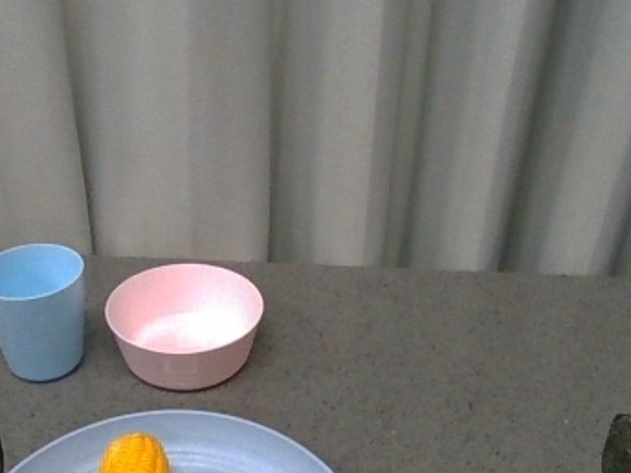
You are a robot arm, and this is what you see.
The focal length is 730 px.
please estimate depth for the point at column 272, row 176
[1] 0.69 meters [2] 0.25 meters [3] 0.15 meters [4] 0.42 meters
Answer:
1
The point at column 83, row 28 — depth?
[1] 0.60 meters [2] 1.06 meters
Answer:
1
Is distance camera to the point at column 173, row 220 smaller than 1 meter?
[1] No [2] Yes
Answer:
2
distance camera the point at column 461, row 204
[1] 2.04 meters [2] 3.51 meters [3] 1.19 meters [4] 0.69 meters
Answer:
4
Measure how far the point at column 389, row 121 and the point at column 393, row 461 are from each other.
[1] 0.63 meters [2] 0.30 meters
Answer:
2
